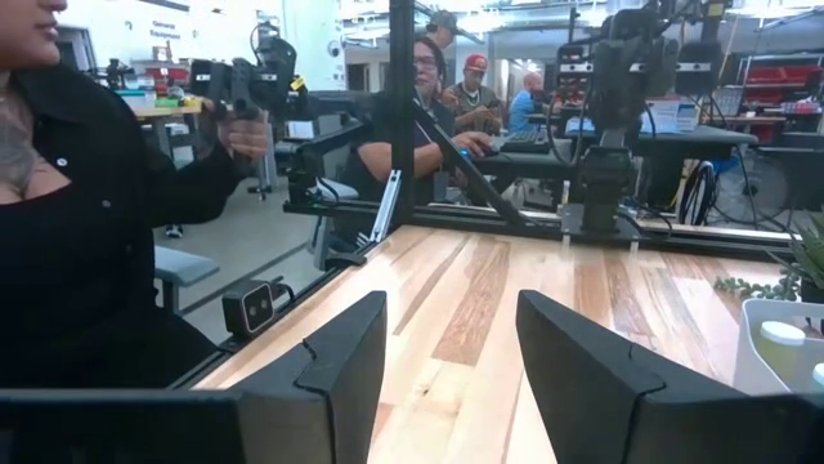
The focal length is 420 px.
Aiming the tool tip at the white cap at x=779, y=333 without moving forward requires 27.1 centimeters right and 12.8 centimeters down.
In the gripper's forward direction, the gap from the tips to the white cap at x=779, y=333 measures 17.7 centimeters.
